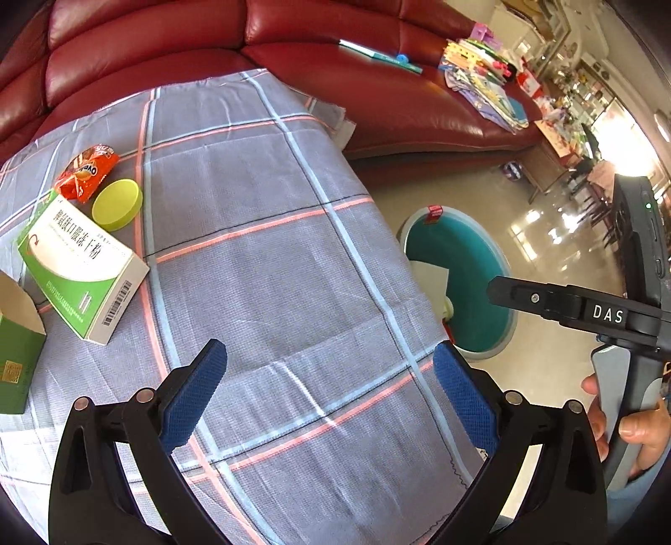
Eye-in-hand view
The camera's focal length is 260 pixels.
Q: For my depth test, please say which of the point at column 399, row 448 and the point at column 467, row 295 is the farther object.
A: The point at column 467, row 295
Q: ok so the plaid cloth at column 269, row 235 and the red leather sofa at column 378, row 76, which one is further away from the camera in this shot
A: The red leather sofa
Q: So how far away from us is the yellow-green lid at column 118, row 204 in this picture (cm)? A rough figure will do.
A: 17 cm
Q: Are the camera and the point at column 178, row 407 separated by more than 3 cm? (Y/N)
A: Y
Q: how far between the yellow-green lid at column 118, row 204 and the red leather sofa at column 378, row 76
Report lengths in cm. A rough figure will do.
A: 74 cm
